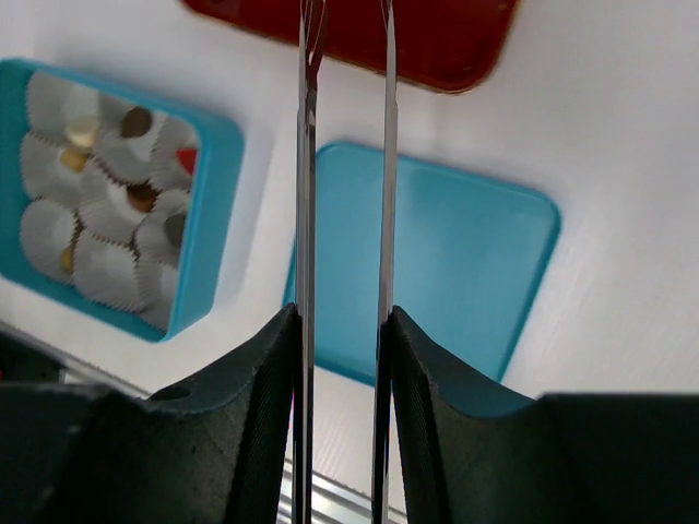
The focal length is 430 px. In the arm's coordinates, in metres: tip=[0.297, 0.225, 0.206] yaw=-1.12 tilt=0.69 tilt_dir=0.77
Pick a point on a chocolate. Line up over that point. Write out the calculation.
Chocolate: pixel (137, 122)
Where the gripper would land: (409, 233)
Offset right in the picture ≈ -0.220 m
Offset up in the picture ≈ 0.084 m
Picture right, in the arm's axes = (cos(yaw), sin(yaw)) = (cos(-1.12), sin(-1.12)) = (0.436, -0.900)
Picture up, in the arm's axes = (-sin(yaw), cos(yaw)) = (0.900, 0.436)
Move = offset right × picture right + offset up × picture up = -0.220 × (0.436, -0.900) + 0.084 × (0.900, 0.436) = (-0.020, 0.235) m
Target = tip + move = (0.297, 0.225) + (-0.020, 0.235) = (0.277, 0.460) m
Length of the move = √((-0.020)² + 0.235²) = 0.236 m
Already lined up (within 0.02 m)? 0.236 ≥ 0.02, so no
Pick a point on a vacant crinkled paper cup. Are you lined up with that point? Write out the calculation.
Vacant crinkled paper cup: pixel (49, 224)
Where the gripper would land: (409, 233)
Offset right in the picture ≈ -0.327 m
Offset up in the picture ≈ -0.003 m
Picture right, in the arm's axes = (cos(yaw), sin(yaw)) = (cos(-1.12), sin(-1.12)) = (0.436, -0.900)
Picture up, in the arm's axes = (-sin(yaw), cos(yaw)) = (0.900, 0.436)
Move = offset right × picture right + offset up × picture up = -0.327 × (0.436, -0.900) + (-0.003) × (0.900, 0.436) = (-0.145, 0.293) m
Target = tip + move = (0.297, 0.225) + (-0.145, 0.293) = (0.152, 0.518) m
Length of the move = √((-0.145)² + 0.293²) = 0.327 m
Lined up (within 0.02 m)? 0.327 ≥ 0.02, so no
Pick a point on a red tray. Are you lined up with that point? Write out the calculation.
Red tray: pixel (450, 40)
Where the gripper would land: (409, 233)
Offset right in the picture ≈ 0.024 m
Offset up in the picture ≈ 0.132 m
Picture right, in the arm's axes = (cos(yaw), sin(yaw)) = (cos(-1.12), sin(-1.12)) = (0.436, -0.900)
Picture up, in the arm's axes = (-sin(yaw), cos(yaw)) = (0.900, 0.436)
Move = offset right × picture right + offset up × picture up = 0.024 × (0.436, -0.900) + 0.132 × (0.900, 0.436) = (0.129, 0.036) m
Target = tip + move = (0.297, 0.225) + (0.129, 0.036) = (0.426, 0.261) m
Length of the move = √(0.129² + 0.036²) = 0.134 m
Lined up (within 0.02 m)? 0.134 ≥ 0.02, so no
